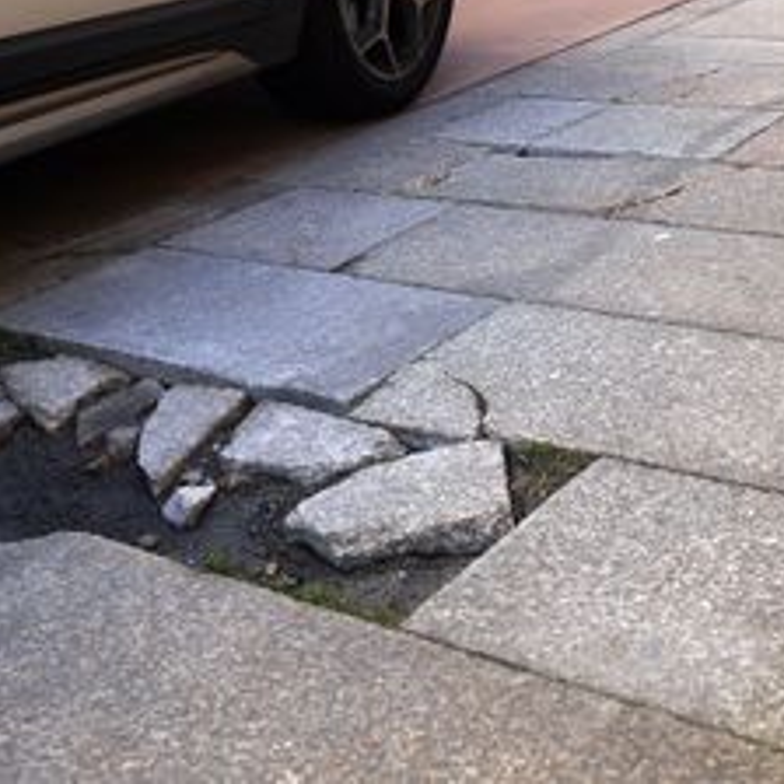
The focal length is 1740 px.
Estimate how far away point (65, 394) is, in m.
3.479
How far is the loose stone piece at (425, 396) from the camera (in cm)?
317.4
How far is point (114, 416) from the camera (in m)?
3.367
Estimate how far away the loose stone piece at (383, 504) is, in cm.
280.7
